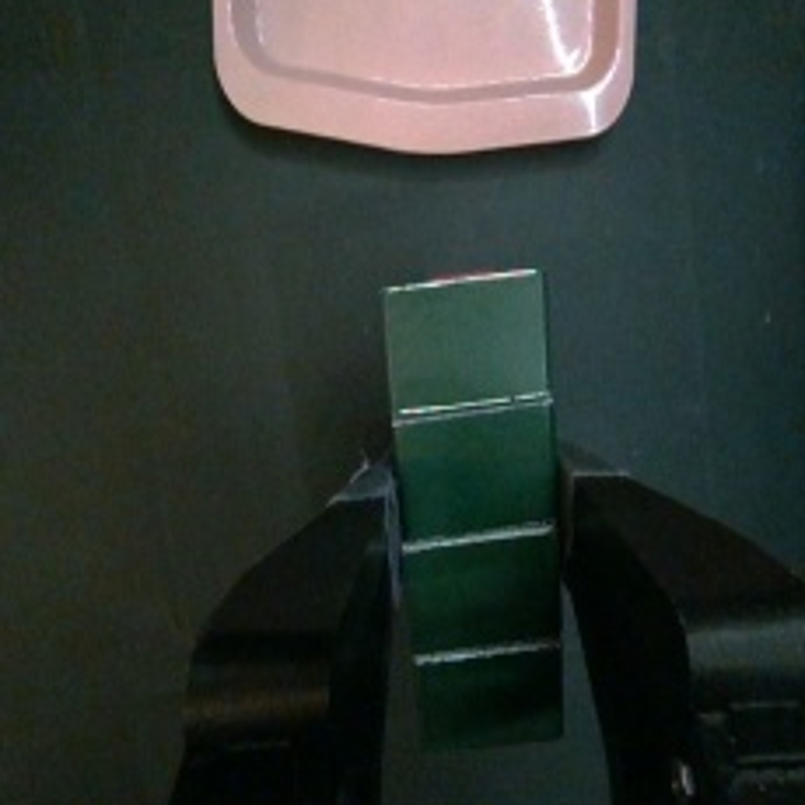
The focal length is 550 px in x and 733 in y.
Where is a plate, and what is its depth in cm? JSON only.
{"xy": [428, 47], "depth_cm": 19.9}
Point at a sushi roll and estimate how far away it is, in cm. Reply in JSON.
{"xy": [467, 348], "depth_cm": 10.7}
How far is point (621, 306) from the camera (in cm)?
20.9
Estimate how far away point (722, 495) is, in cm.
21.4
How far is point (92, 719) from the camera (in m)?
0.193
